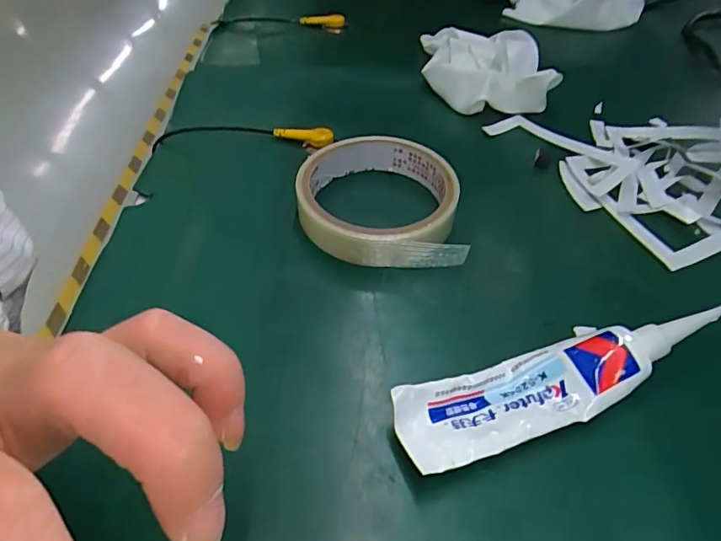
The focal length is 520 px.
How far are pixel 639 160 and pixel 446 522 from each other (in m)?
0.26

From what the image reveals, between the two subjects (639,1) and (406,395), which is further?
(639,1)

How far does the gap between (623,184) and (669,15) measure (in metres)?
0.35

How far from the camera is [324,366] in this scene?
0.23m

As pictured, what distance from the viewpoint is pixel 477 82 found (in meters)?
0.37

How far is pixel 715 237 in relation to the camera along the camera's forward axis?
28.6 centimetres

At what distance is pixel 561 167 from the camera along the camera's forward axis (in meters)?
0.33

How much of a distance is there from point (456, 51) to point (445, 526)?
324 millimetres

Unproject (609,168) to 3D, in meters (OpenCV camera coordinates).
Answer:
(0.155, -0.063, 0.325)

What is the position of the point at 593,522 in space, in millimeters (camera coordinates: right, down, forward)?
(85, 92, 189)

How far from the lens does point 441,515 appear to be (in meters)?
0.19

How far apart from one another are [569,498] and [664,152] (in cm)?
24.8

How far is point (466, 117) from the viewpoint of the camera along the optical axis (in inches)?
15.20

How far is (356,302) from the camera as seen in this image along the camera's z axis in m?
0.26

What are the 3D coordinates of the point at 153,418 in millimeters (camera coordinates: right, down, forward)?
(-39, 28, 97)

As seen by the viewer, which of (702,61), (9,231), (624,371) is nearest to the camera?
(624,371)

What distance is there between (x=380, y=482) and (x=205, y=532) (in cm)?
10.4

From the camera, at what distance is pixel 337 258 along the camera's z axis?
281 mm

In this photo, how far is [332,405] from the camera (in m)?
0.22

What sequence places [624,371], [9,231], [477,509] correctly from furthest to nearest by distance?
1. [9,231]
2. [624,371]
3. [477,509]

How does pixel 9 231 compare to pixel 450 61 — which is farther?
pixel 450 61

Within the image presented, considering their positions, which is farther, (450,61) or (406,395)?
(450,61)

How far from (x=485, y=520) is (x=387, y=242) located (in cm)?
13.2
